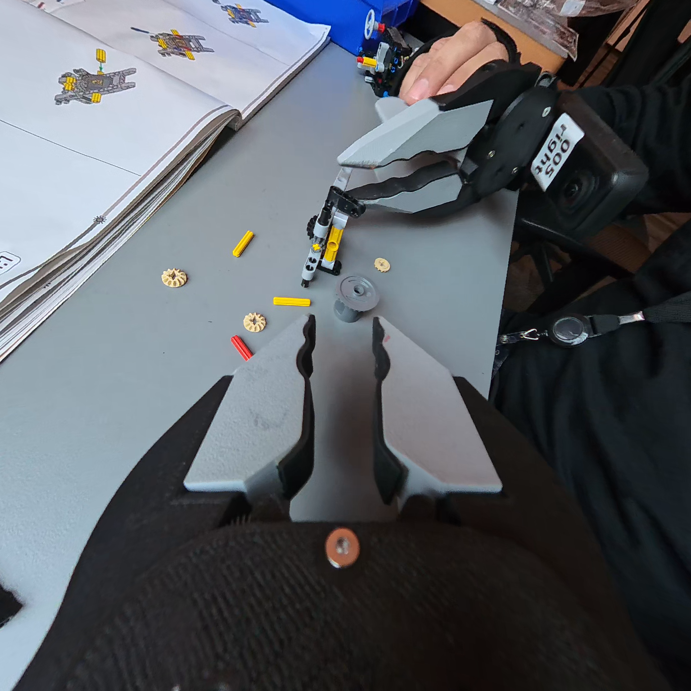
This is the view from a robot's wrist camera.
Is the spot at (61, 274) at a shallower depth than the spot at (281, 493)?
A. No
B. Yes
A
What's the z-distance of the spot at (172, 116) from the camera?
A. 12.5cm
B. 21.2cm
B
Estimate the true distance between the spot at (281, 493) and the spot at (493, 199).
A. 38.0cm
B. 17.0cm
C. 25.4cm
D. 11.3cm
A
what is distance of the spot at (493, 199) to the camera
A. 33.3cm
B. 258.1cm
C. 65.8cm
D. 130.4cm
A
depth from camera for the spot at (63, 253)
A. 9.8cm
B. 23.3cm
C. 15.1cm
C
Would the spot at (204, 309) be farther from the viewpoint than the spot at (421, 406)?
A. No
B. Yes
B
